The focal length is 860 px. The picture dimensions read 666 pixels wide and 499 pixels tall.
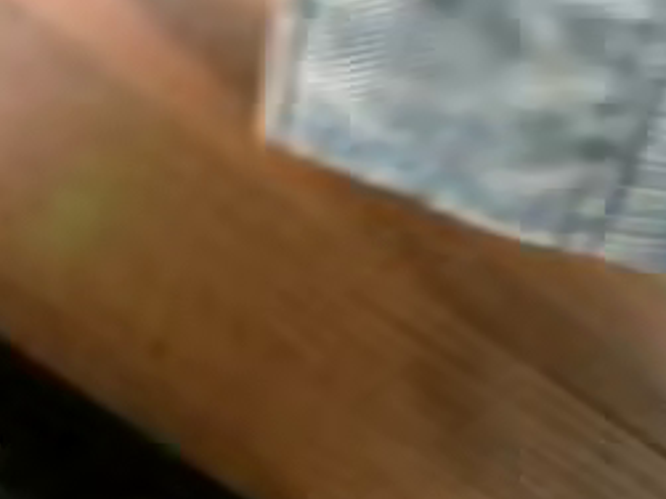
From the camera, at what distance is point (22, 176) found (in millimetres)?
149

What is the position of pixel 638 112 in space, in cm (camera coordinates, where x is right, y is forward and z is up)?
(3.7, 10.5, 1.7)

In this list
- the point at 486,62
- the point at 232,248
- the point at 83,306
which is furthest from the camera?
the point at 83,306

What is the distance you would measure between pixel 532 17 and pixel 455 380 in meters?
0.066

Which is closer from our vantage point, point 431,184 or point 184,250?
point 431,184

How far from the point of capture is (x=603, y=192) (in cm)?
11.3

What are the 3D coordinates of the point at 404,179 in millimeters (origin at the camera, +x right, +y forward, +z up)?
(10, 122, 10)

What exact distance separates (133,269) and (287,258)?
0.105ft

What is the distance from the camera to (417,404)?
15.2 cm

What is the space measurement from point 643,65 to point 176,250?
0.082 metres

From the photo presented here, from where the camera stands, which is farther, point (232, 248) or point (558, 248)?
point (232, 248)

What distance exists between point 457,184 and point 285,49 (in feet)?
0.098

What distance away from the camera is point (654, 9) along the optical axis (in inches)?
3.80

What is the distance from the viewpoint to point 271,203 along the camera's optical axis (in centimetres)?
13.3

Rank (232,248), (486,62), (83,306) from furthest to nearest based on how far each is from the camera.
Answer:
(83,306) → (232,248) → (486,62)

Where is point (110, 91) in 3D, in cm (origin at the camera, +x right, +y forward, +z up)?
(-3.4, 13.1, 2.4)

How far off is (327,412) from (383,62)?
0.075 metres

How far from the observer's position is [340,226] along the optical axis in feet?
0.433

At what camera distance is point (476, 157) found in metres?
0.116

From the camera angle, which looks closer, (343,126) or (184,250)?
(343,126)

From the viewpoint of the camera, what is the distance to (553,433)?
0.475 feet

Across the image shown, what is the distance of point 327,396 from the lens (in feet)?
0.522
